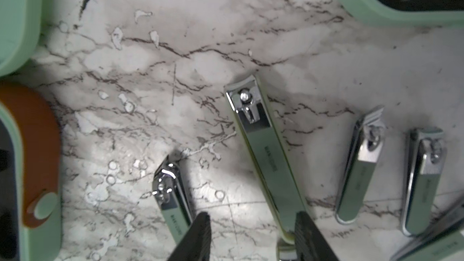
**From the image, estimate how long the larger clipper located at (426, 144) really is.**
Approximately 5.5 centimeters.

